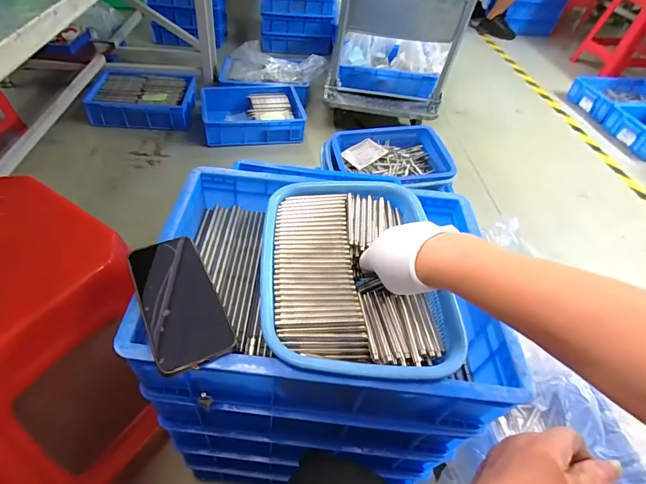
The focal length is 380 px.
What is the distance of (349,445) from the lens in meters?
0.503

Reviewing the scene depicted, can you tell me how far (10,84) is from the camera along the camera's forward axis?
1.579 m

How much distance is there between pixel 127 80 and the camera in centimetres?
155.8

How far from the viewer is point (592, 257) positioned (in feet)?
4.349

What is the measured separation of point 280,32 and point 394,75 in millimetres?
913

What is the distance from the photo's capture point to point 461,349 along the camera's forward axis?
39.0cm

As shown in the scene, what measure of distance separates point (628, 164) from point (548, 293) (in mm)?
1699

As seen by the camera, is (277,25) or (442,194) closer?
(442,194)

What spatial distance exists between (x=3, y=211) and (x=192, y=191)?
0.273 m

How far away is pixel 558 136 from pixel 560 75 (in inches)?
33.80

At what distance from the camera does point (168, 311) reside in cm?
37.1

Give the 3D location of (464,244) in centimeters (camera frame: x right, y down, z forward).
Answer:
(12.4, 0.2, 35.0)

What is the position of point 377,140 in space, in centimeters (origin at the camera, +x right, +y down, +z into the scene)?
(15.7, -29.9, 113.8)

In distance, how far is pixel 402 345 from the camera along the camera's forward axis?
0.399 m

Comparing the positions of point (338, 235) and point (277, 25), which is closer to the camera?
point (338, 235)

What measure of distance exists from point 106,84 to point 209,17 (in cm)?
51.1

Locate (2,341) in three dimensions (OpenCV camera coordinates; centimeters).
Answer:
(-35.0, 10.8, 38.5)

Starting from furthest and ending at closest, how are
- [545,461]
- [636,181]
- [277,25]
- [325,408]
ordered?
[277,25] > [636,181] > [325,408] > [545,461]

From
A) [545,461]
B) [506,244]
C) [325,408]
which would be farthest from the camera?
[506,244]

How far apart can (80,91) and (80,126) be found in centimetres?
18.6

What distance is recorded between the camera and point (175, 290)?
385mm

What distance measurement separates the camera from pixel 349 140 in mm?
1122

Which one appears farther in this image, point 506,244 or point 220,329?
point 506,244
